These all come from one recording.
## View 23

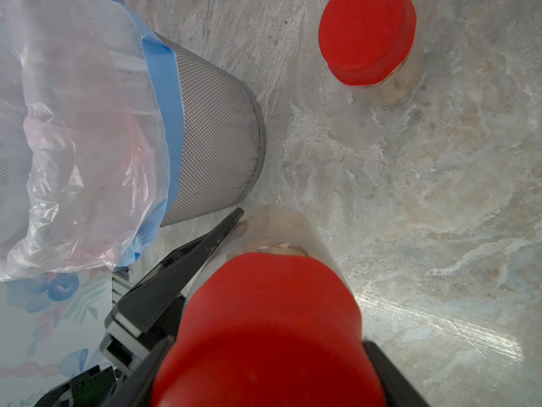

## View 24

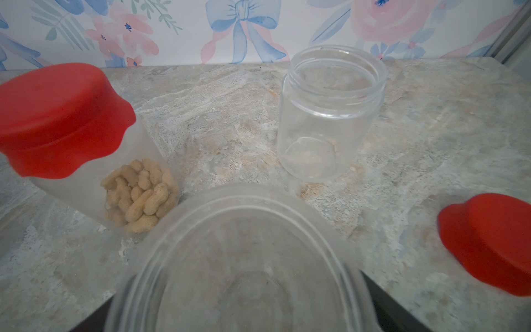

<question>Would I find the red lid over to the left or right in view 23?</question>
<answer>right</answer>
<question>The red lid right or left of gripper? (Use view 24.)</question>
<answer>left</answer>
